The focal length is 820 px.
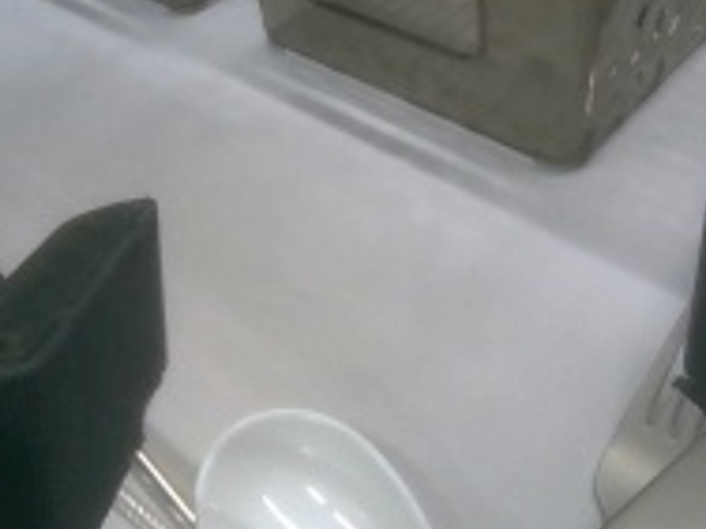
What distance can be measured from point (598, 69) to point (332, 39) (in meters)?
0.108

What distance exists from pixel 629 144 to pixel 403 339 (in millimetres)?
108

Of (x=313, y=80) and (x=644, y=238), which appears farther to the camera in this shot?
(x=313, y=80)

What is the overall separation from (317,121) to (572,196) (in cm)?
9.7

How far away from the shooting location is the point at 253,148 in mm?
293

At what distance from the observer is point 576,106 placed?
24.6 cm

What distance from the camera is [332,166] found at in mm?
280

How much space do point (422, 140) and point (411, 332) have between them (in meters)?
0.084

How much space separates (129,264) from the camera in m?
0.085

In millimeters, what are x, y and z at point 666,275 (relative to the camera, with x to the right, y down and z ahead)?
(89, 3, 233)

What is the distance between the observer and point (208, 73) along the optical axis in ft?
1.079

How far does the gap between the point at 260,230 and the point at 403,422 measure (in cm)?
8.4

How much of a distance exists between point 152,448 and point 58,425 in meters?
0.152

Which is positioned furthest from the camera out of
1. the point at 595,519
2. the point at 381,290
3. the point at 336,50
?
the point at 336,50

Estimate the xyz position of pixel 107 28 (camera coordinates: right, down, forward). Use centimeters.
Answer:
(-11.2, -10.8, 36.3)

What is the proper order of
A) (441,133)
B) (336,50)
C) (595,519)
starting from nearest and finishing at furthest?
(595,519), (441,133), (336,50)

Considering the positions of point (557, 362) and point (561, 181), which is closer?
point (557, 362)

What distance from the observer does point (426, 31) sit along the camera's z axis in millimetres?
276

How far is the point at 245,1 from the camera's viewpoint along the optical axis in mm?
365

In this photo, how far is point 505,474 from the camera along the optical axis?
0.198 meters

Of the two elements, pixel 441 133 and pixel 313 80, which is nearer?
pixel 441 133

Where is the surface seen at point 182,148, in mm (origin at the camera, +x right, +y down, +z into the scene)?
(-63, -43, 298)

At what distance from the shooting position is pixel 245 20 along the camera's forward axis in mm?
355
